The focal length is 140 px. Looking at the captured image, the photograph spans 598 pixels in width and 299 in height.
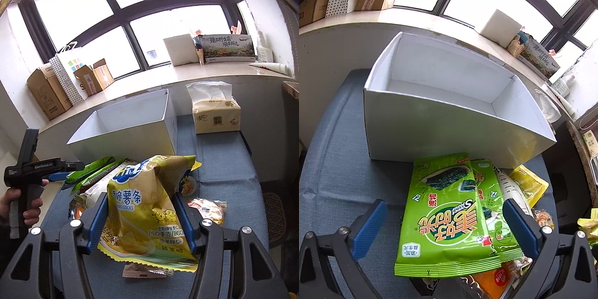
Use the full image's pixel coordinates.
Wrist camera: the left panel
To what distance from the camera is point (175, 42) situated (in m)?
0.594

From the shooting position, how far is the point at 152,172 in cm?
9.2

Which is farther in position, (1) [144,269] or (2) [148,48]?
(2) [148,48]

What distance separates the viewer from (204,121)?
1.166ft

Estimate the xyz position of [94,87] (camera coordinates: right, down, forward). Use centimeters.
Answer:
(-34.5, -41.0, 80.7)

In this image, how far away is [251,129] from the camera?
1.501 ft

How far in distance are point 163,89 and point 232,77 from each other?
0.791 feet

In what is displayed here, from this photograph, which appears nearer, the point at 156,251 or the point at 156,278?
the point at 156,251

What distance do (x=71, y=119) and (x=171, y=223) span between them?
2.259 ft

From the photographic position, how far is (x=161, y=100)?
441 mm

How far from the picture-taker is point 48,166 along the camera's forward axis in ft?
0.621

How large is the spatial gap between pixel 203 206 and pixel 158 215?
0.526 ft

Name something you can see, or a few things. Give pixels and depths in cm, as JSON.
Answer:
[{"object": "blue cloth", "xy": [223, 161], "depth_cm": 29.2}]

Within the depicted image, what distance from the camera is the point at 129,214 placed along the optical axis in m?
0.086

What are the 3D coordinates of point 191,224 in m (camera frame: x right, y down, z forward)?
(0.025, 0.042, 0.071)

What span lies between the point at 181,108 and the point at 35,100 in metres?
1.023

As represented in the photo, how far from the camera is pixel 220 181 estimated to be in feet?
0.847

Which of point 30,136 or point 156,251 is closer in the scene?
point 156,251
